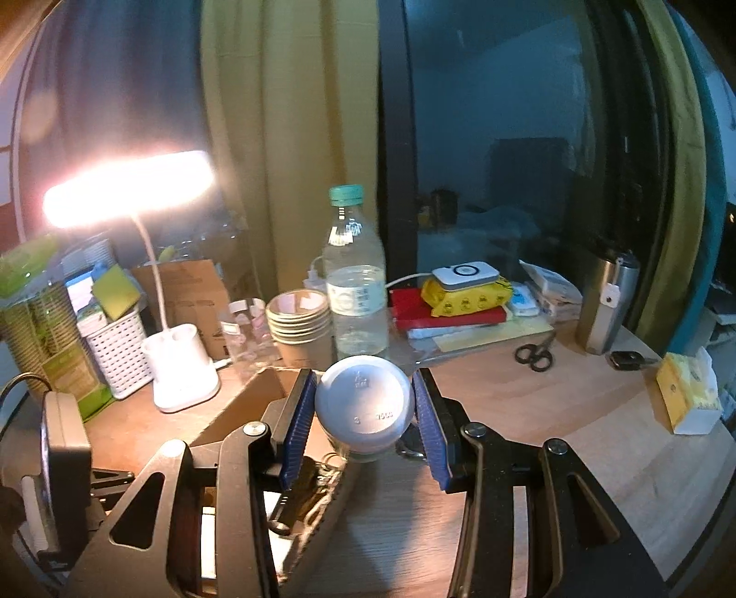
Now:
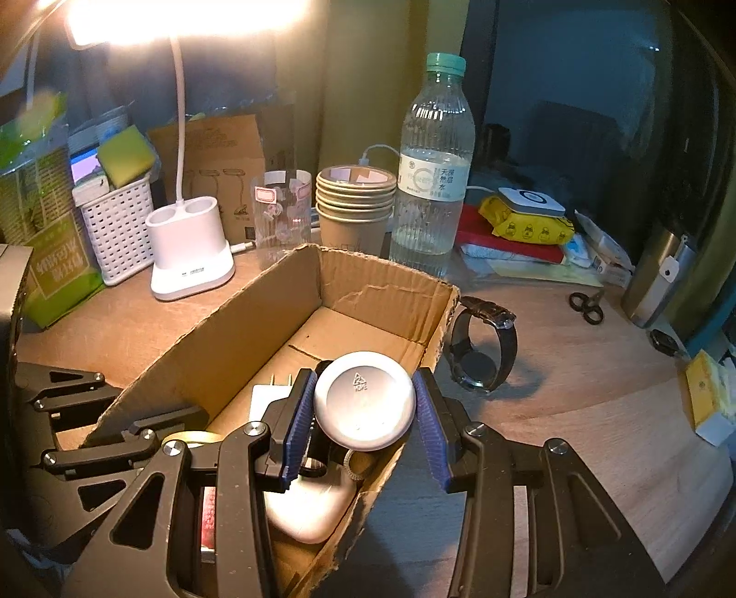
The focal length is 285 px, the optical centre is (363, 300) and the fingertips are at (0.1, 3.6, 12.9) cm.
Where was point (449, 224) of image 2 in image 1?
[377, 329]
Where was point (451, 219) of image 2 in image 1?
[379, 323]
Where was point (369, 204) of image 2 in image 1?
[310, 327]
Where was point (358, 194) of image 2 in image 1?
[300, 322]
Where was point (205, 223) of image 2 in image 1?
[190, 347]
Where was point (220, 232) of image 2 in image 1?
[203, 352]
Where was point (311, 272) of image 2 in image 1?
[275, 387]
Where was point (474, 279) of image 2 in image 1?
[419, 361]
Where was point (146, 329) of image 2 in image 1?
[157, 435]
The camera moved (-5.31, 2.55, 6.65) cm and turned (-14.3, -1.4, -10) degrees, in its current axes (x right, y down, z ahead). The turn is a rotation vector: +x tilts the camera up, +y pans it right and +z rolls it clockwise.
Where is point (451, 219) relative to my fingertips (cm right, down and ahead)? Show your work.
Same point in image 1: (379, 323)
Lens distortion: too large to triangulate
Estimated depth ~ 23.8 cm
Right of the camera ~ 7.9 cm
Down from the camera ~ -7.2 cm
From the fingertips = (right, down, depth) - fingertips = (7.9, -7.2, 23.8) - (0.1, 3.6, 12.9) = (7.8, -10.8, 10.9) cm
Between the fingers? no
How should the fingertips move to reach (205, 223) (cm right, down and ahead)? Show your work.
Same point in image 1: (190, 347)
Lens distortion: too large to triangulate
Estimated depth ~ 27.3 cm
Right of the camera ~ -17.6 cm
Down from the camera ~ -8.6 cm
From the fingertips = (right, down, depth) - fingertips = (-17.6, -8.6, 27.3) - (0.1, 3.6, 12.9) = (-17.7, -12.2, 14.4) cm
Between the fingers? no
